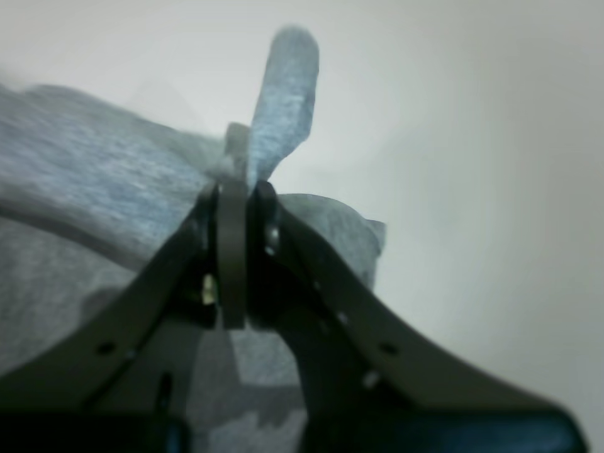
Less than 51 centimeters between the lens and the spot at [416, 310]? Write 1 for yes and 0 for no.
1
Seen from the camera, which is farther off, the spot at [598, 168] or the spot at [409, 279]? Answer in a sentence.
Of the spot at [598, 168] and the spot at [409, 279], the more distant from the viewpoint is the spot at [598, 168].
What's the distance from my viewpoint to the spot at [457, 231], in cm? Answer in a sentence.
In this image, the depth of the spot at [457, 231] is roughly 25.5 centimeters.
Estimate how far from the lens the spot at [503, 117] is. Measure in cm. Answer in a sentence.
The depth at the spot at [503, 117] is 27.5 centimeters.
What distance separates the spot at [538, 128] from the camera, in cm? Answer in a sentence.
From where the picture was taken, the spot at [538, 128] is about 28.5 centimeters away.
